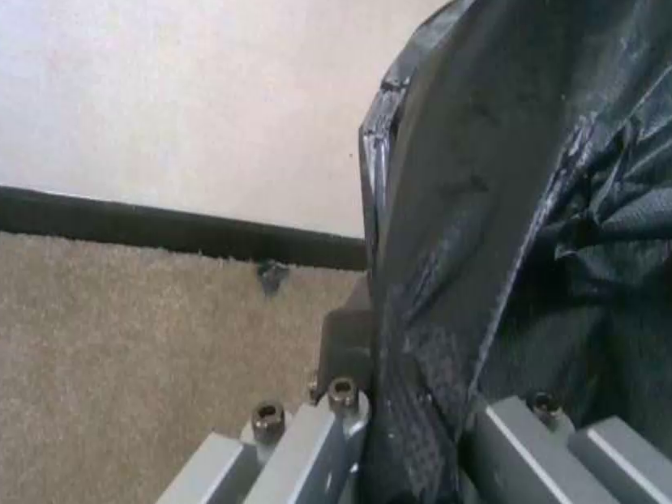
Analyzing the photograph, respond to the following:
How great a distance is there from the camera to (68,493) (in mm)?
388

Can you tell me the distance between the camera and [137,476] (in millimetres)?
411

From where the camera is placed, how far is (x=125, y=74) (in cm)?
36.8

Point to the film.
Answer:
[417, 426]

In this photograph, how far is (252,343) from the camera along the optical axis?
0.517m

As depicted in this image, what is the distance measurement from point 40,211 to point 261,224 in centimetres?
25.3

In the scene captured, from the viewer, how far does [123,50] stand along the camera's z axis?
1.152 feet

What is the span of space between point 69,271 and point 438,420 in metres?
0.522

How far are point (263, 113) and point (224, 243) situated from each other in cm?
17.7

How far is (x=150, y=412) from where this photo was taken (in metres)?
0.443

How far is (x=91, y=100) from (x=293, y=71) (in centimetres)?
19.0

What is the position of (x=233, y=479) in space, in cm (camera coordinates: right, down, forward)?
(-2.1, 3.6, 8.2)

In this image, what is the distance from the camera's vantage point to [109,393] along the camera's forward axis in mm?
439

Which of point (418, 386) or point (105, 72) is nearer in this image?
point (418, 386)

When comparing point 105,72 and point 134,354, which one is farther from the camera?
point 134,354

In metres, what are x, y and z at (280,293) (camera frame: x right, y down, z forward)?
(-0.079, 0.045, 0.563)

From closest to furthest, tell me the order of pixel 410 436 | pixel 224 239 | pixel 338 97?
1. pixel 410 436
2. pixel 338 97
3. pixel 224 239

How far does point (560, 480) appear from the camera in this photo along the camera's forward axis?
6.9 cm
